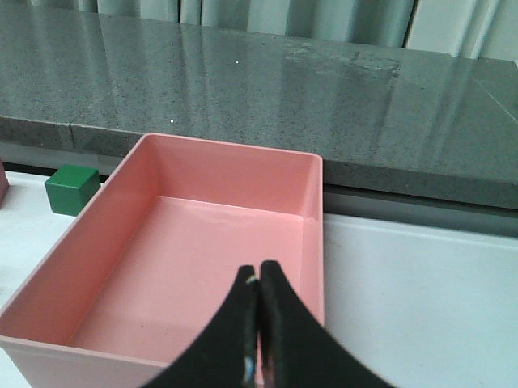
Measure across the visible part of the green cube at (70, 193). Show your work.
Real size: about 6.6 cm
Edges: (68, 214), (75, 166)
Size in the image = sqrt((75 - 68)^2 + (214 - 166)^2) = 49 px
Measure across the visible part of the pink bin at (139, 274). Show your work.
Real size: about 23.8 cm
Edges: (42, 261), (322, 261)
Size in the image = 322 - 42 = 280 px
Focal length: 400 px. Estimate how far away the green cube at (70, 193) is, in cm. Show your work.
Distance from the camera = focal length * real size / size in the image = 400 * 6.6 / 49 = 53.9 cm
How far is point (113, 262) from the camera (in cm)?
45.4
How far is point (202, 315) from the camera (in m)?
0.411
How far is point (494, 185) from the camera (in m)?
0.515
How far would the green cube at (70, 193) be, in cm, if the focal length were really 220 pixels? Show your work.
Distance from the camera = focal length * real size / size in the image = 220 * 6.6 / 49 = 29.6 cm
